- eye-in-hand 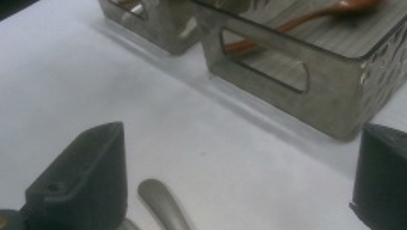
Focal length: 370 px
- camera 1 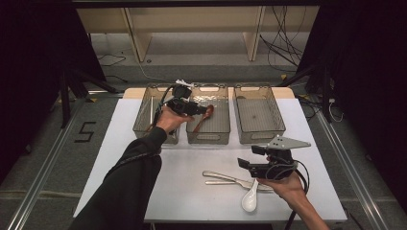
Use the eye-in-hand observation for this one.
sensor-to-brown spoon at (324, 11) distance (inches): 14.4
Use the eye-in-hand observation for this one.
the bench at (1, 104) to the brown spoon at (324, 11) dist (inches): 13.3
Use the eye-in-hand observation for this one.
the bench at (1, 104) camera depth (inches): 14.8
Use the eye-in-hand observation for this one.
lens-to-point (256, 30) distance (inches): 10.1
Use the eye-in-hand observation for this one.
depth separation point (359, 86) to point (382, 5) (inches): 5.6
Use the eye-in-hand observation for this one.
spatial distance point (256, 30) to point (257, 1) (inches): 4.6
